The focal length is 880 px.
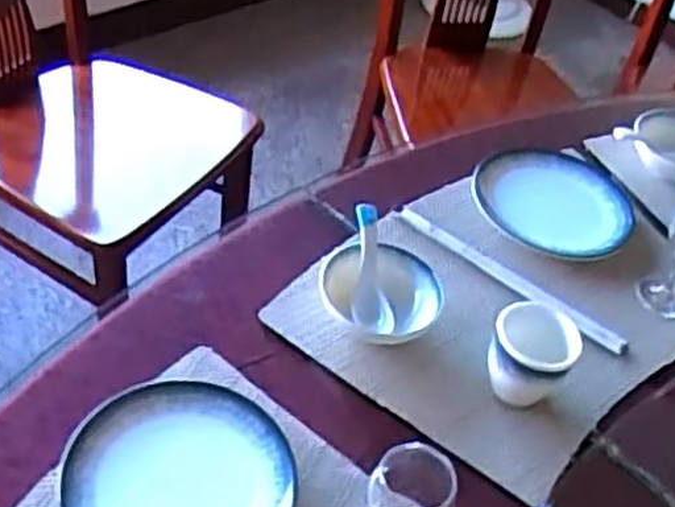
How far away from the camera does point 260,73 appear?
8.234 ft

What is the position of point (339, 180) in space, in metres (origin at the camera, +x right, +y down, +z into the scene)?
(0.001, -0.083, 1.001)

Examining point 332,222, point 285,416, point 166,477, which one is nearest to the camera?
point 166,477

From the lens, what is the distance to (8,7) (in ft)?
4.96

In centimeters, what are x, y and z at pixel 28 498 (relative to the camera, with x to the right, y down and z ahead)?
(-23.6, 18.6, 67.3)

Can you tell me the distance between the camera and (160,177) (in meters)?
1.86

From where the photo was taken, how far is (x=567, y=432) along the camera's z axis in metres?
0.80

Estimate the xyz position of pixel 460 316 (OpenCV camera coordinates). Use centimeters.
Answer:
(12.1, 6.1, 88.6)

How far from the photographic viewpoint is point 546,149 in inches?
42.20

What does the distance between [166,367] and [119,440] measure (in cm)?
7.9

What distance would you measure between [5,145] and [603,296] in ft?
3.28

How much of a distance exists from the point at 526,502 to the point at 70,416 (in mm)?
380

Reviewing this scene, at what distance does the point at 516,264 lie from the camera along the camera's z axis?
95.1 cm

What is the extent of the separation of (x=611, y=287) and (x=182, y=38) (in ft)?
5.94

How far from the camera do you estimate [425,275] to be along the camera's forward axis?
851 millimetres

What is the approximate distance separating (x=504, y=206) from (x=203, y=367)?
1.324ft

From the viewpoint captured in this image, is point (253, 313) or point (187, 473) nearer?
point (187, 473)

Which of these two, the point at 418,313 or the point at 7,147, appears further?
the point at 7,147

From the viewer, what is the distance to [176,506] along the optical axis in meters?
0.67

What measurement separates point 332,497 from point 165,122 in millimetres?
1155

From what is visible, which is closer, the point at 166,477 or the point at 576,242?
the point at 166,477

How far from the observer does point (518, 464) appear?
2.530 feet

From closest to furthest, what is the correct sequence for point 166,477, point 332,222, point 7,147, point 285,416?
point 166,477
point 285,416
point 332,222
point 7,147
